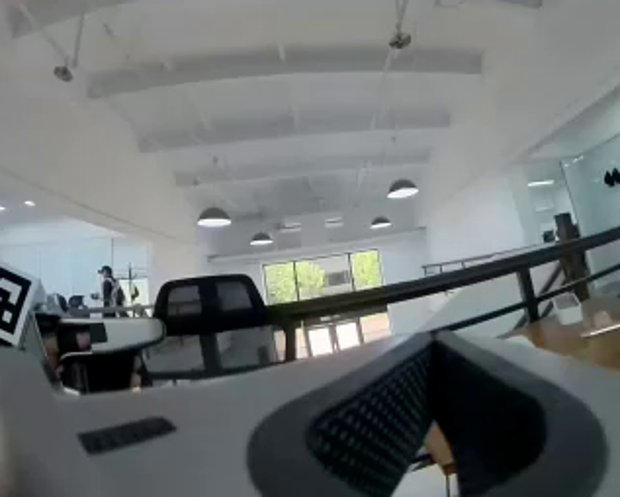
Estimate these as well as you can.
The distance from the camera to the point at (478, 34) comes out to 2.60 metres.
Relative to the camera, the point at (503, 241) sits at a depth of 3.94 metres.
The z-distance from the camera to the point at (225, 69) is 3.54 metres.
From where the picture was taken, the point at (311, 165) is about 6.00 metres away.
